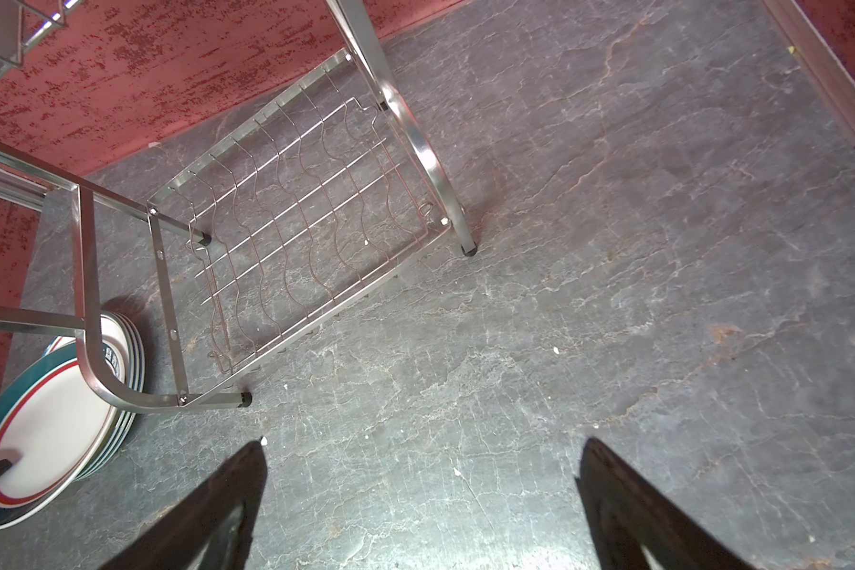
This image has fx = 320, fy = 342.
fingertip plane to the dish rack located at [332, 158]: 395 mm
pre-approach TCP alignment for the dish rack located at [332, 158]: left by 118 mm / up by 32 mm
